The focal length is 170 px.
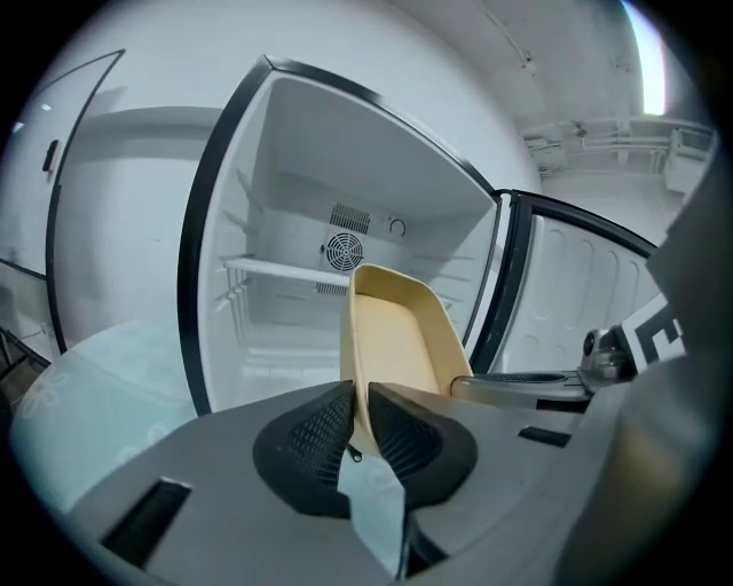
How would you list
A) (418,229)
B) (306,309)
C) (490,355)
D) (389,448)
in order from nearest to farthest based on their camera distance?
(389,448)
(490,355)
(306,309)
(418,229)

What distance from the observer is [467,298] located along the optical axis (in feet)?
0.929

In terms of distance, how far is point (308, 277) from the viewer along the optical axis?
0.611ft

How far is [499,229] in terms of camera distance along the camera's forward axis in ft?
0.800

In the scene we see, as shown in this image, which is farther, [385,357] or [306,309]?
[306,309]

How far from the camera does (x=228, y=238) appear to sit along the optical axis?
0.463ft

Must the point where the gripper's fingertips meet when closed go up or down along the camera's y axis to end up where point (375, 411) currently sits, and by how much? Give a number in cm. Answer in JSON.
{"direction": "down", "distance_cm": 2.0}

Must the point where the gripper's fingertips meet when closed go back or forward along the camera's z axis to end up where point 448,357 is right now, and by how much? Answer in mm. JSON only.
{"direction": "forward", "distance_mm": 47}

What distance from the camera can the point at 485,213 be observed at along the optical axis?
0.261 metres

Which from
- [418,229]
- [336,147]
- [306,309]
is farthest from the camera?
[418,229]

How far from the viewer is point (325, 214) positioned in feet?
1.081

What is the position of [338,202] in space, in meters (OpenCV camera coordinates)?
(-0.060, -0.191, 0.333)

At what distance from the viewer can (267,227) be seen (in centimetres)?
28.6

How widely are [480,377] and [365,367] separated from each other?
0.347 feet

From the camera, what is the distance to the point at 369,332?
16.3cm

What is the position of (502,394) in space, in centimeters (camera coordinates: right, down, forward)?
(10.6, 8.0, 10.4)

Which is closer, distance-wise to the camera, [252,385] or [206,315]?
[206,315]

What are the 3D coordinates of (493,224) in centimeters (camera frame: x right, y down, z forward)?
(22.1, -12.1, 25.3)

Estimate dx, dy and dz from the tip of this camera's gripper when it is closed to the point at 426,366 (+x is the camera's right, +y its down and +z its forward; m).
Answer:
(0.053, 0.022, 0.054)

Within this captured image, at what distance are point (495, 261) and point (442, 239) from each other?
0.124 metres

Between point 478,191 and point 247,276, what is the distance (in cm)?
40.4

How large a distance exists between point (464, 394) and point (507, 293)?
18.7 cm

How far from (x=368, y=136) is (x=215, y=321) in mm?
270

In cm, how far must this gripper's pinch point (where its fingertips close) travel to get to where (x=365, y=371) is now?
3.8

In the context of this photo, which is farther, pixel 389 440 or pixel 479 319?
pixel 479 319

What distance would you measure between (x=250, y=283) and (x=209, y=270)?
0.594 ft

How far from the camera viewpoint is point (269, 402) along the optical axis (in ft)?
0.224
